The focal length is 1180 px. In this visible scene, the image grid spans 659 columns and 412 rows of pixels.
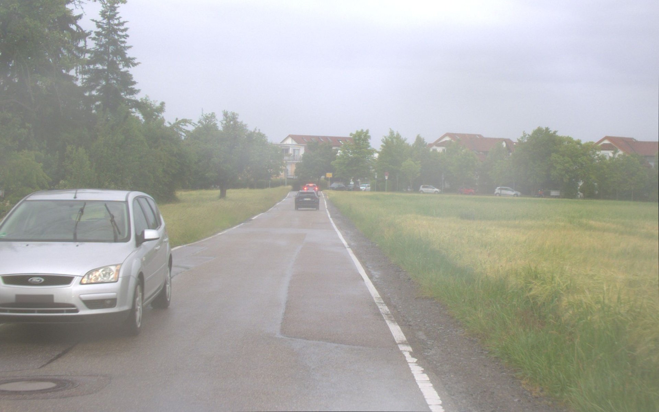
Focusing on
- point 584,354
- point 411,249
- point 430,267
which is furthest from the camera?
point 411,249

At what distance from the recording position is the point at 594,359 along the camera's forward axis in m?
8.60

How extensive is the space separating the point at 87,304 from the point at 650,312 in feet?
18.9

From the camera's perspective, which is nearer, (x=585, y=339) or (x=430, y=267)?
(x=585, y=339)

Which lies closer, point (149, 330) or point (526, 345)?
point (526, 345)

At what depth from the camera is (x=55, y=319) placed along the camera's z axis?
11.8m

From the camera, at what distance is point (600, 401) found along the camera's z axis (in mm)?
7540

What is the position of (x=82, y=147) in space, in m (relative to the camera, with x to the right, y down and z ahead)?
(-14.43, -3.19, 69.31)

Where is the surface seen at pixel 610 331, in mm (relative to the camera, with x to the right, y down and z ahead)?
(1946, 887, 8091)

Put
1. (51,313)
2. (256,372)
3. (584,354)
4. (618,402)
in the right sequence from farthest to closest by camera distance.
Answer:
(51,313) > (256,372) > (584,354) > (618,402)

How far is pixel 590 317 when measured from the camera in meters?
9.54

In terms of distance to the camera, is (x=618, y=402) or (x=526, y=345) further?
(x=526, y=345)

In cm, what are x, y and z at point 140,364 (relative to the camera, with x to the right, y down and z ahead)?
(-165, 143, 1041)

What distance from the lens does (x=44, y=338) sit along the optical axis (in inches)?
464

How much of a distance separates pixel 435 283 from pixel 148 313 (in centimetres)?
639

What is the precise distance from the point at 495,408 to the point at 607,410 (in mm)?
1220

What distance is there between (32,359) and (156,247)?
214 centimetres

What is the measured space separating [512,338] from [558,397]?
211cm

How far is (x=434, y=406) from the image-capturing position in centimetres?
839

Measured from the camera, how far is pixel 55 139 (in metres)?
69.9

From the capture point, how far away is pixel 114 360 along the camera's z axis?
10612 millimetres

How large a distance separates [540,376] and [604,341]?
1.86 feet

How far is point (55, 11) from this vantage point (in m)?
24.6
